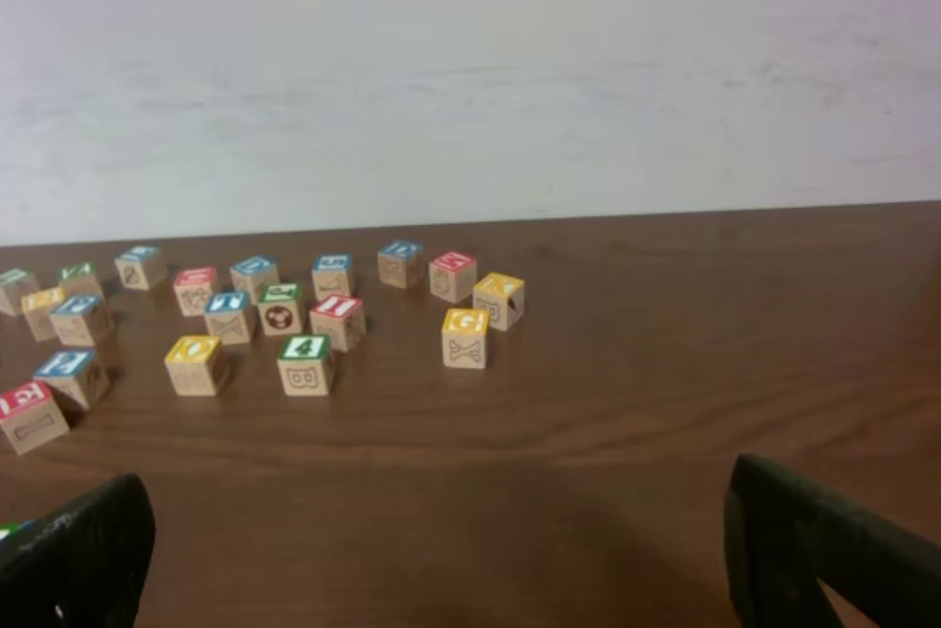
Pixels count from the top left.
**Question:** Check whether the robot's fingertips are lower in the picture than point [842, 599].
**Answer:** no

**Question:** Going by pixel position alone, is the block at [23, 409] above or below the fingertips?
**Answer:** above

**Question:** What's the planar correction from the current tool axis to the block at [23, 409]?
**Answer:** left by 0.246 meters, down by 0.124 meters

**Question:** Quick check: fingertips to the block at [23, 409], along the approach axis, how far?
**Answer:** 0.211 meters

